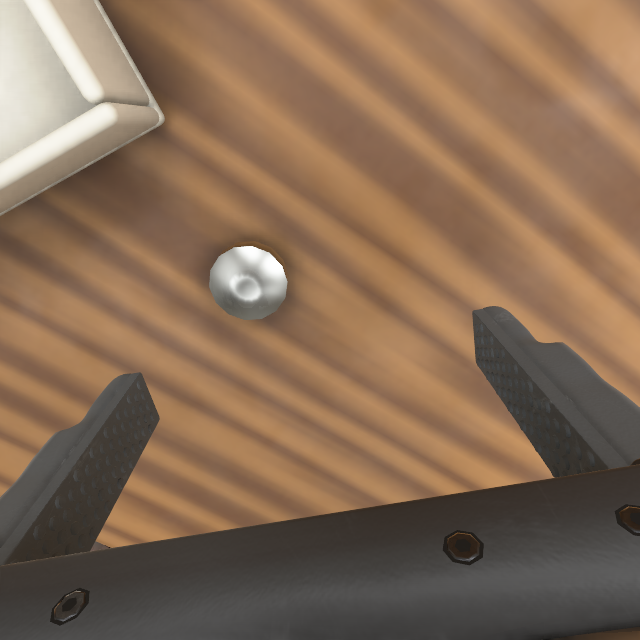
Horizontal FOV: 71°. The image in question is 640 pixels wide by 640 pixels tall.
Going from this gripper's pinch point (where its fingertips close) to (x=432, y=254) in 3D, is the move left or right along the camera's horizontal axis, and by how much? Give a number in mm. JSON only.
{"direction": "right", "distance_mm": 49}

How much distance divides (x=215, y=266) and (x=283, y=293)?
27 millimetres

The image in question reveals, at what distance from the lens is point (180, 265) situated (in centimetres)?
18.2

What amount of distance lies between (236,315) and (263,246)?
1.14 inches

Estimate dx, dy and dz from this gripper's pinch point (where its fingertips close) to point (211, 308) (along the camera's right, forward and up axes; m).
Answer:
(-0.042, 0.038, 0.021)

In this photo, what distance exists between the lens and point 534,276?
185 millimetres

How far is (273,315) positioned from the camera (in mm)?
191

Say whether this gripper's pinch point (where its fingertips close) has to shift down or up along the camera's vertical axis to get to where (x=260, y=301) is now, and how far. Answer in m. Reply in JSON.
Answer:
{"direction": "up", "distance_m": 0.023}

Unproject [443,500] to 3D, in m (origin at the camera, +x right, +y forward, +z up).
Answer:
(0.017, 0.061, -0.025)

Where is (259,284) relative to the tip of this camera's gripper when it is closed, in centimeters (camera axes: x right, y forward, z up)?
(-1.9, 1.5, 2.9)

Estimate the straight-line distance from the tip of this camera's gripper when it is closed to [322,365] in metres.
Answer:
0.050

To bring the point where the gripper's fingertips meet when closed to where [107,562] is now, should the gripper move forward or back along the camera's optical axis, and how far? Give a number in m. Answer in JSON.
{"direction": "back", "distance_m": 0.089}

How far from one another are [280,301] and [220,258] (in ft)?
0.091

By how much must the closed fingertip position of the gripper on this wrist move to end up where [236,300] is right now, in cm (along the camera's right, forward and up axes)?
(-2.8, 1.7, 2.3)

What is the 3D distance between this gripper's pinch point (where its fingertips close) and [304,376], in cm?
5.3

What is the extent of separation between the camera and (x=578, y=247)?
0.593ft

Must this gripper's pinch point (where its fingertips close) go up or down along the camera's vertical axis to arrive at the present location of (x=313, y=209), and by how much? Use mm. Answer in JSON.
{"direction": "up", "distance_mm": 59}

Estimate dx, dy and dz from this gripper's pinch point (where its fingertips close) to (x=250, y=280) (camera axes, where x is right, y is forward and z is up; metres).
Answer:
(-0.022, 0.014, 0.031)

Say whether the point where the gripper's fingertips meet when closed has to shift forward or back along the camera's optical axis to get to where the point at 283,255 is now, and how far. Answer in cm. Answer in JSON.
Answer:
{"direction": "forward", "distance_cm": 2.9}

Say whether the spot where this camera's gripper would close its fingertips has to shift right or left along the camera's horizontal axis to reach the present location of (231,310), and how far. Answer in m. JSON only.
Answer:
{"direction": "left", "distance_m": 0.030}
